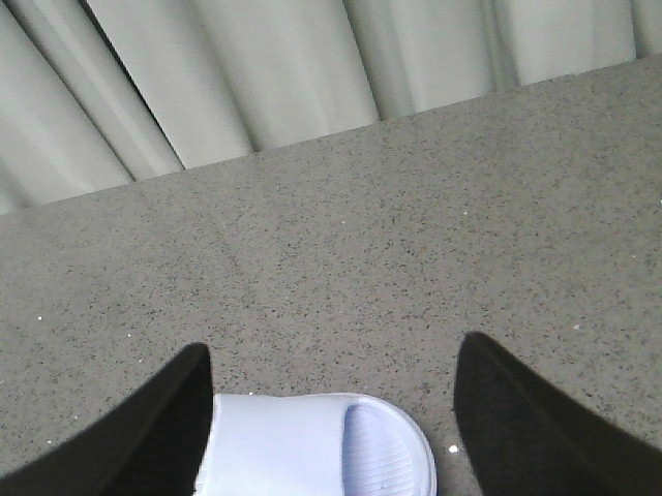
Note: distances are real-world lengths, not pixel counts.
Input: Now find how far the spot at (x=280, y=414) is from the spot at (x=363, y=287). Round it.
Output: about 15 cm
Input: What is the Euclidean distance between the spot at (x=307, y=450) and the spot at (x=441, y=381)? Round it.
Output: about 11 cm
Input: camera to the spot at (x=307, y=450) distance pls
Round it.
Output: about 29 cm
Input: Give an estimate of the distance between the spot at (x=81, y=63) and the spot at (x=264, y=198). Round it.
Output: about 26 cm
